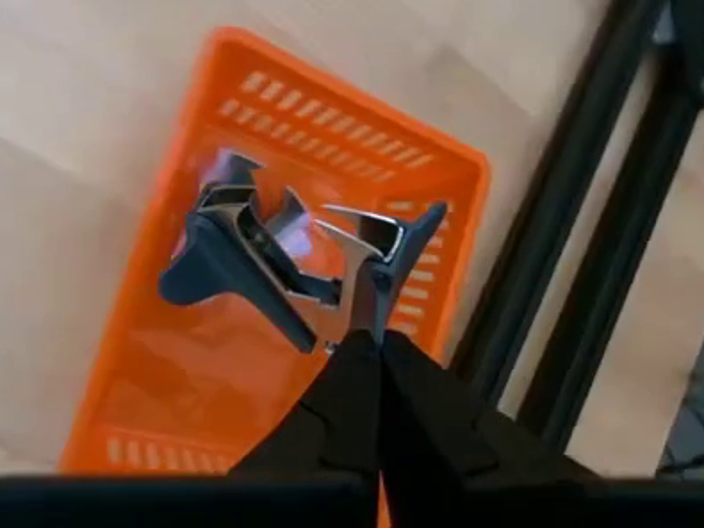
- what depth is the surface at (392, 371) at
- around 3.4 inches
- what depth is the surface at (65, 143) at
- around 7.9 inches
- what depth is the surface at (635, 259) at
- around 12.9 inches
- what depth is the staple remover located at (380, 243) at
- around 5.2 inches
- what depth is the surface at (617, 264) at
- around 12.7 inches
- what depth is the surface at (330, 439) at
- around 2.6 inches
